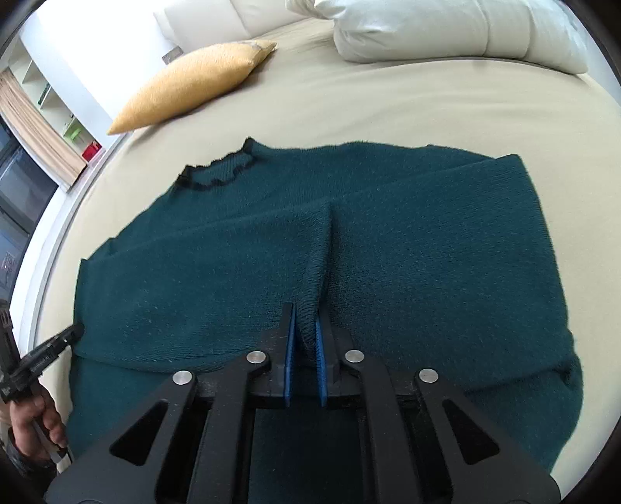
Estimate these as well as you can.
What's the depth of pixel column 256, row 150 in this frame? roughly 8.9 in
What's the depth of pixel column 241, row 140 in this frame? roughly 10.8 in
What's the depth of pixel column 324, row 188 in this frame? roughly 6.7 in
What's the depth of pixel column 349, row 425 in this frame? roughly 3.5 in
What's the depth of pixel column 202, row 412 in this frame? roughly 2.4 in
